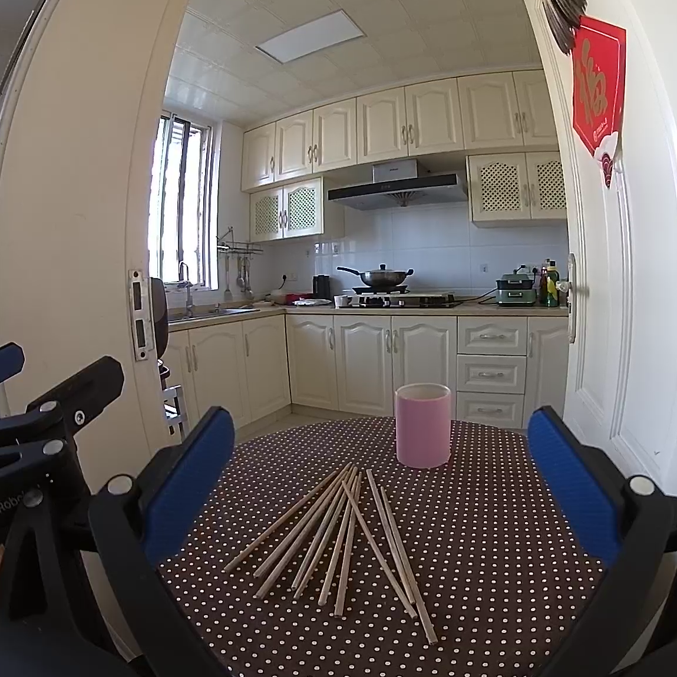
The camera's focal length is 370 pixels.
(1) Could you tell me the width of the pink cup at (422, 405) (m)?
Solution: about 0.075 metres
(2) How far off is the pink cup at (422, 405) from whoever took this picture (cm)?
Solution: about 46.6 centimetres
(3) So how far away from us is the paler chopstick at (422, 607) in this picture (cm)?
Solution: about 22.0 centimetres
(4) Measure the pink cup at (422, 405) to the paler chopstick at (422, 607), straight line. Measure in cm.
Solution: about 27.2 centimetres
